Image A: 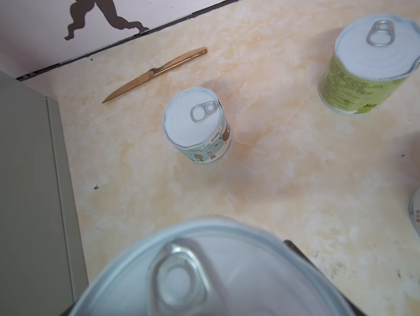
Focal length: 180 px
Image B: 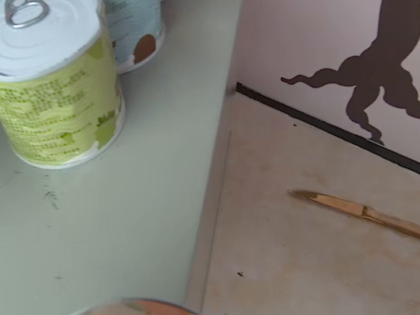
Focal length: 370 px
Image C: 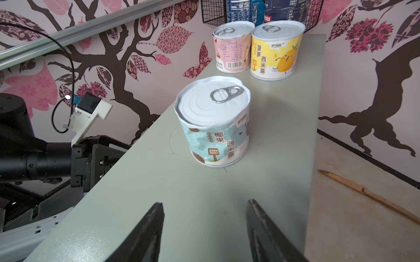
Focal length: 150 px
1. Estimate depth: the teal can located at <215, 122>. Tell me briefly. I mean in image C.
Roughly 12.3 cm.
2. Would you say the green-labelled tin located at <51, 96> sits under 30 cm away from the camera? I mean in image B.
Yes
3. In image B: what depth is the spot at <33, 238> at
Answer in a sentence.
The depth is 17.4 cm.
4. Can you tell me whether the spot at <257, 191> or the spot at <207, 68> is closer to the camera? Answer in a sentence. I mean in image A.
That would be the spot at <257, 191>.
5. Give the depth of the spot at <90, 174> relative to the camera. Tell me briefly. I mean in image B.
Roughly 20.0 cm.
